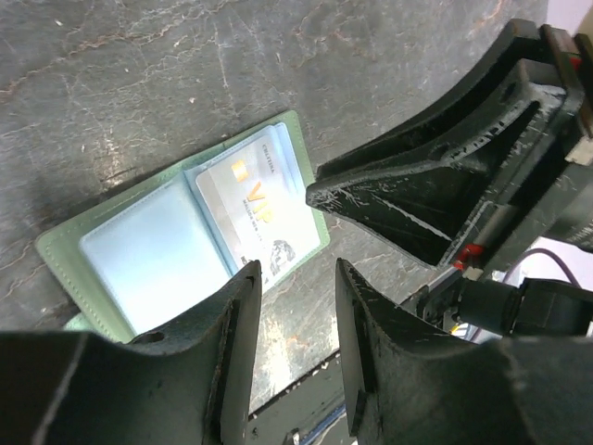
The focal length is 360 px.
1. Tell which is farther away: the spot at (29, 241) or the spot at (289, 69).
the spot at (289, 69)
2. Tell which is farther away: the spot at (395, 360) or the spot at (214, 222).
the spot at (214, 222)
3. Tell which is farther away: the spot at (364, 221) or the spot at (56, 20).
the spot at (364, 221)
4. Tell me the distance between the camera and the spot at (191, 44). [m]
0.186 metres
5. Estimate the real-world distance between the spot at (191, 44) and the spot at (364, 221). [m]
0.129 metres
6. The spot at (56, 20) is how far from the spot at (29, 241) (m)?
0.092 metres
